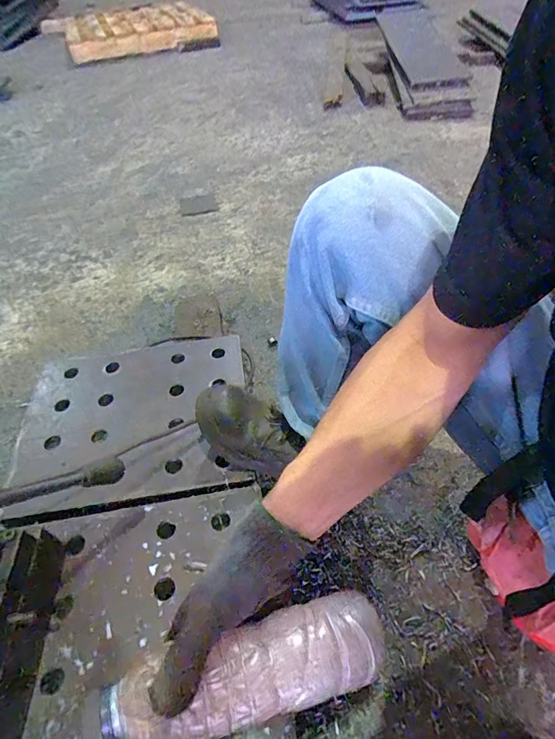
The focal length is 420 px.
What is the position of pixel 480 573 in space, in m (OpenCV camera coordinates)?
(0.283, 0.285, 0.581)

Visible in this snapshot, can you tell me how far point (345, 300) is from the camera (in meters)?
0.380

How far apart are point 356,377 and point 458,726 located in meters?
0.455

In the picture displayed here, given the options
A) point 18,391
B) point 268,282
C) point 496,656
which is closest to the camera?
point 496,656

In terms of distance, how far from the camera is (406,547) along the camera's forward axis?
615 mm

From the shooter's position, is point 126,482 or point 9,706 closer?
point 9,706

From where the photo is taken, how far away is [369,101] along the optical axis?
1.611m

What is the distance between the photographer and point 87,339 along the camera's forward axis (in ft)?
3.194

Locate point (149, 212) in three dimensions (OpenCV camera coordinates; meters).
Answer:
(-0.415, -0.512, 1.356)

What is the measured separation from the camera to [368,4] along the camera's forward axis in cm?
214.2

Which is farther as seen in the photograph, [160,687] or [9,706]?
[9,706]

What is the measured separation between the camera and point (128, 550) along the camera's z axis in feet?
1.799

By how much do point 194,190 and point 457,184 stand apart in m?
0.850

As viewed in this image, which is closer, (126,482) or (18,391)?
(126,482)

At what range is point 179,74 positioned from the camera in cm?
229.8

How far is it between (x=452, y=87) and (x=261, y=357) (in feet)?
4.730

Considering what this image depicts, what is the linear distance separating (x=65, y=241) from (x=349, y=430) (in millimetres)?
1256

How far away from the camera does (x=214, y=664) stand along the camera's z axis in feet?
0.986

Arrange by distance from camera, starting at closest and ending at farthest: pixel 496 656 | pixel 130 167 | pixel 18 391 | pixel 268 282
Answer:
pixel 496 656, pixel 18 391, pixel 268 282, pixel 130 167

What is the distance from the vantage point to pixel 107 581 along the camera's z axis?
524 mm

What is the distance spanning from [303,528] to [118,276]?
990 millimetres

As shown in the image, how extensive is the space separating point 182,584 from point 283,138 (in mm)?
1561

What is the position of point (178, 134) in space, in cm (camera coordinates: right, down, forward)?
(-39.2, -93.1, 165.1)
